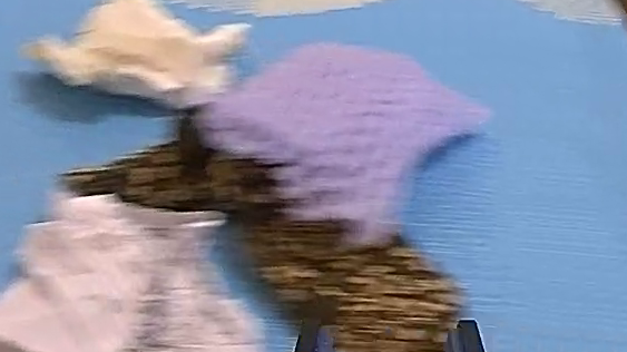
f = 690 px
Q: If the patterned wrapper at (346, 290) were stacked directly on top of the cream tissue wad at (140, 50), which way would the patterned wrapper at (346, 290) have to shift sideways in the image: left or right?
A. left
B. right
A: A
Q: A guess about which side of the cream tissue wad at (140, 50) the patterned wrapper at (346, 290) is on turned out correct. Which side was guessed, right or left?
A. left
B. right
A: B
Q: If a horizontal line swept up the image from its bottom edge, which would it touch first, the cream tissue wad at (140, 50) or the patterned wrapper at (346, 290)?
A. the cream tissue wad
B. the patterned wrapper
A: B
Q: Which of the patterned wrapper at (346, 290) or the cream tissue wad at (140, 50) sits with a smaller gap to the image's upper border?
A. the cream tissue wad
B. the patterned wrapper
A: A
